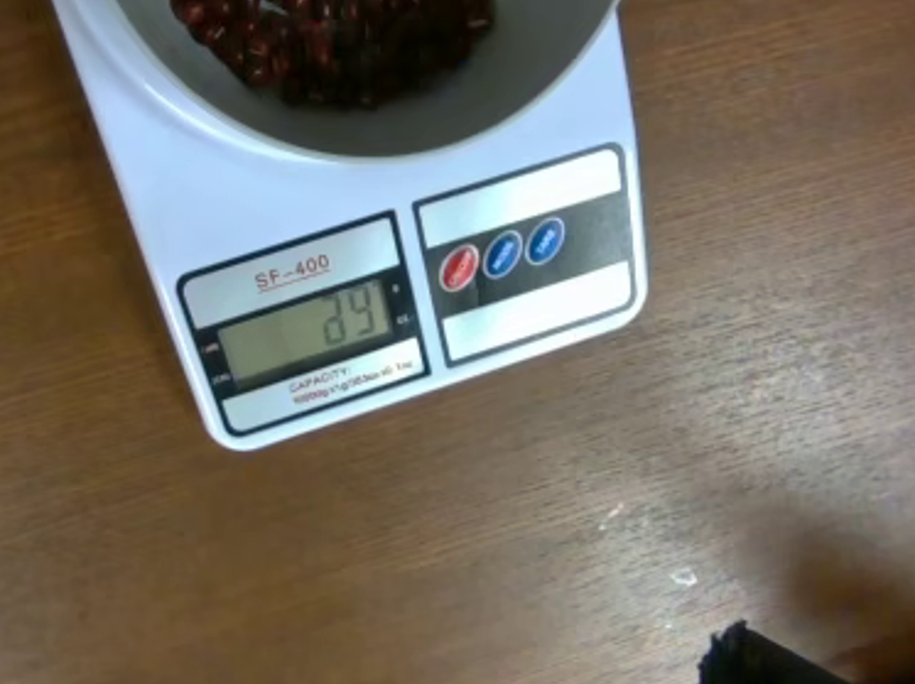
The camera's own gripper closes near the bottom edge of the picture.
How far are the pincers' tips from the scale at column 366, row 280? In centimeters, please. 16.2 cm.
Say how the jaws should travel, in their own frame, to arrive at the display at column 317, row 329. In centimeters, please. 0.7 cm to the left; 2.1 cm down; 15.8 cm forward.
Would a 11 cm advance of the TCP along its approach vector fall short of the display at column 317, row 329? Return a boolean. True
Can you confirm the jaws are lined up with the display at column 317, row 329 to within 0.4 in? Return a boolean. False
